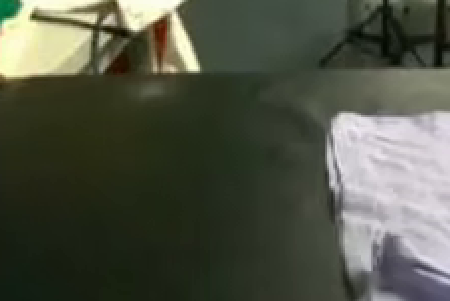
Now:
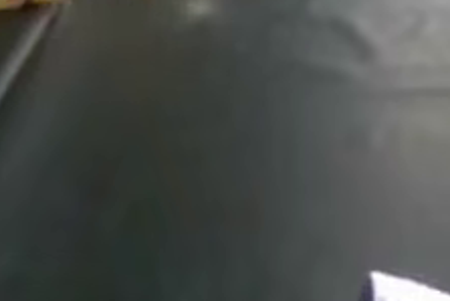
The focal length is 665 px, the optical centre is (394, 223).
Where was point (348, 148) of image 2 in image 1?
[275, 216]
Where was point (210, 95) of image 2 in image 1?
[139, 165]
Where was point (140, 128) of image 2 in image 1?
[54, 191]
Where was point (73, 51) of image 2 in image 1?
[8, 123]
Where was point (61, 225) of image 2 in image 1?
out of view
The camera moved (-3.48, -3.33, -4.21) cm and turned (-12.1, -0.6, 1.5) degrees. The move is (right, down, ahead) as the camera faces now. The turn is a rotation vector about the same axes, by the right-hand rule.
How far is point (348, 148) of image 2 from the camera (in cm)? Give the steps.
Same point in image 1: (275, 216)
Lens distortion: small
With the camera's turn undone = (275, 216) rotated by (12.1, 0.6, -1.5) degrees = (277, 76)
Shift in y = 76 - 148 = -72 px
Pixels from centre = 76 - 223 = -147 px
Depth = (focal length * move down - pixels from centre * move ahead) / shift = (665 * (-3.33) - (-147) * (-4.21)) / (-72) = (-2214.45 - 618.87) / (-72) = -2833.32 / (-72) = 39.4 cm
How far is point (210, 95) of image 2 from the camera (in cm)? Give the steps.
Same point in image 1: (139, 165)
Lens distortion: small
With the camera's turn undone = (139, 165) rotated by (12.1, 0.6, -1.5) degrees = (133, 26)
Shift in x = 133 - 210 = -77 px
Pixels from centre = 133 - 394 = -261 px
Depth = (focal length * move right - pixels from centre * move ahead) / shift = (665 * (-3.48) - (-261) * (-4.21)) / (-77) = (-2314.2 - 1098.81) / (-77) = -3413.01 / (-77) = 44.3 cm
